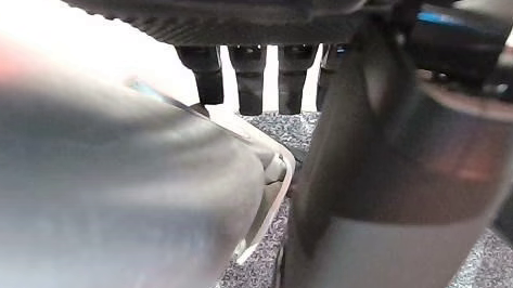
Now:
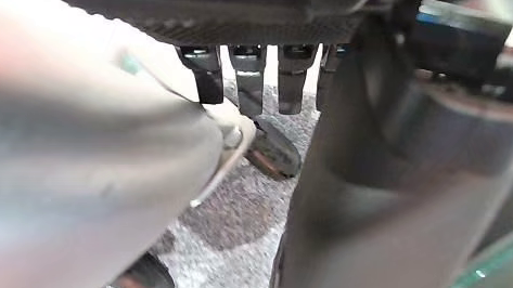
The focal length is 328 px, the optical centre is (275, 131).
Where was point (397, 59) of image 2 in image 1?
on the gripper
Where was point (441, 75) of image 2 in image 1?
on the gripper
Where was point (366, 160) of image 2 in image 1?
on the gripper
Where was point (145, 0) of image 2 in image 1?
on the gripper
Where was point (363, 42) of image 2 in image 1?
on the gripper
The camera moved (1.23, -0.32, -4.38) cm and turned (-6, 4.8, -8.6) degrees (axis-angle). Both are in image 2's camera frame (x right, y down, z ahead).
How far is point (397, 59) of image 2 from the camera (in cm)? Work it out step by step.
Same point in image 1: it moves with the camera, so can't triangulate
Depth by eye ≈ 5.4 cm
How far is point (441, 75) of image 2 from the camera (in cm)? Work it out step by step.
Same point in image 1: it moves with the camera, so can't triangulate
Depth by eye ≈ 5.5 cm
